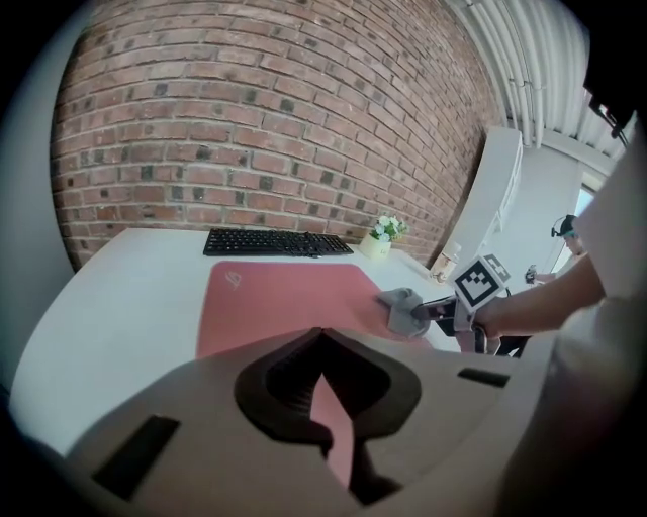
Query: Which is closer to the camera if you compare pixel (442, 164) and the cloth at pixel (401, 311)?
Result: Looking at pixel (442, 164) and the cloth at pixel (401, 311), the camera sits closer to the cloth at pixel (401, 311).
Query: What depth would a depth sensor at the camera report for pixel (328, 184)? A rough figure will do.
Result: Pixel (328, 184) has a depth from the camera of 494 millimetres.
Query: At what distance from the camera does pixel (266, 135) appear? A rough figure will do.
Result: The z-distance from the camera to pixel (266, 135) is 343 millimetres.
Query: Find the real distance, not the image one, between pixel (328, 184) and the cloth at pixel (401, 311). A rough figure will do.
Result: The straight-line distance between pixel (328, 184) and the cloth at pixel (401, 311) is 443 millimetres.
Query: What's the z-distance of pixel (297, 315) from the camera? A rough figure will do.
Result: The distance between the lens and pixel (297, 315) is 249 millimetres.
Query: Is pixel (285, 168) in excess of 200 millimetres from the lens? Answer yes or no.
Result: yes
